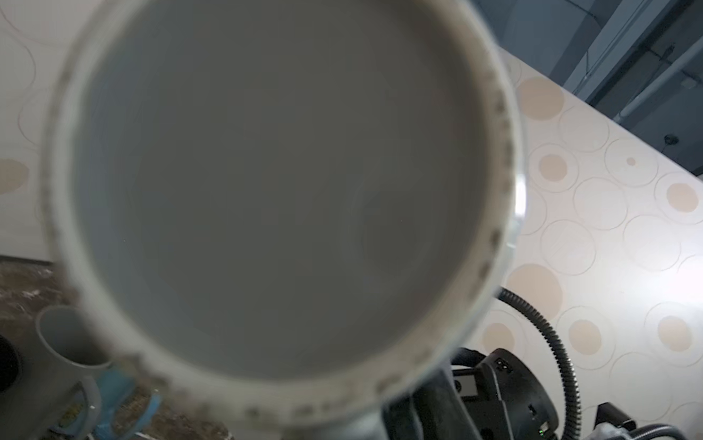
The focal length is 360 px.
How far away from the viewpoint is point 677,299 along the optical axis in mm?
638

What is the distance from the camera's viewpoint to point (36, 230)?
2.033 ft

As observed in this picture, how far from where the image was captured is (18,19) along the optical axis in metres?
0.42

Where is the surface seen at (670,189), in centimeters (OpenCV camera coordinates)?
(64.7, -5.7, 67.3)

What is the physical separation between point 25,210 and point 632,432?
0.82 meters

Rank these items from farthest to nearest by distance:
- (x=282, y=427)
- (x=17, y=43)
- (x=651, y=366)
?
(x=651, y=366) > (x=17, y=43) > (x=282, y=427)

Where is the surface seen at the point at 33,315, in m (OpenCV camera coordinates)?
(-0.431, 0.119, 0.532)

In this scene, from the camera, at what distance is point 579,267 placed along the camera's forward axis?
0.68m

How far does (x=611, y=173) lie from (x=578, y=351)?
34.0 centimetres

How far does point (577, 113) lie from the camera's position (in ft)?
2.40

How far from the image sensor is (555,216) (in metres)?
0.70

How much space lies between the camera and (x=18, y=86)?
46.9 cm

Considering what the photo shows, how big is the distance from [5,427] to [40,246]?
384 mm

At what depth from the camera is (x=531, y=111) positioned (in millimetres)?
753

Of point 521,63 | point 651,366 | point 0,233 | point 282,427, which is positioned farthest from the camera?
point 521,63

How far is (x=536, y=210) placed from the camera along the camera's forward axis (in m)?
0.71

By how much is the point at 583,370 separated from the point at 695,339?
210mm

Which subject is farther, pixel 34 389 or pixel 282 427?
pixel 34 389

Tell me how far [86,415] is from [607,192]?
0.86m

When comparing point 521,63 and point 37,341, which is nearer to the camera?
point 37,341

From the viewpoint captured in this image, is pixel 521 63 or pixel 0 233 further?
pixel 521 63

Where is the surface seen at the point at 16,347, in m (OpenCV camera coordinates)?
(-0.297, 0.104, 0.351)

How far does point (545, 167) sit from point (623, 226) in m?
0.18
